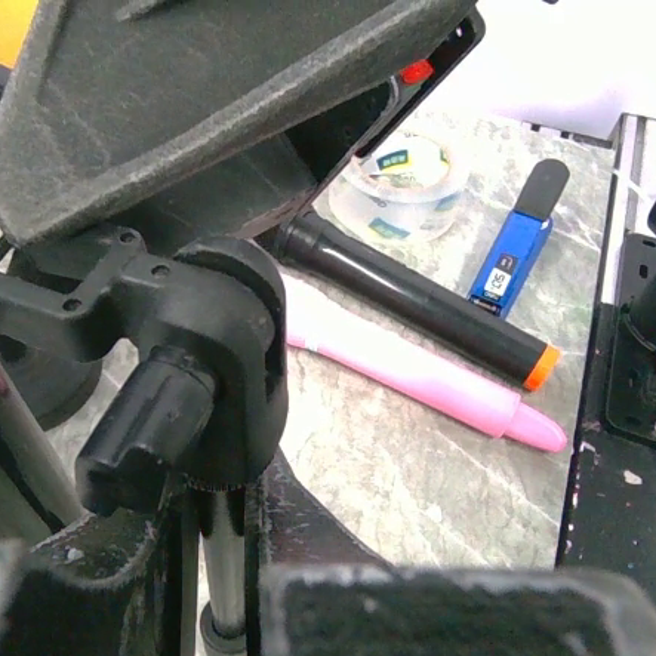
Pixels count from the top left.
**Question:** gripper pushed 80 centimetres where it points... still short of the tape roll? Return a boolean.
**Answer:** False

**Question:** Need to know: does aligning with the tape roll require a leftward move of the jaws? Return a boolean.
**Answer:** False

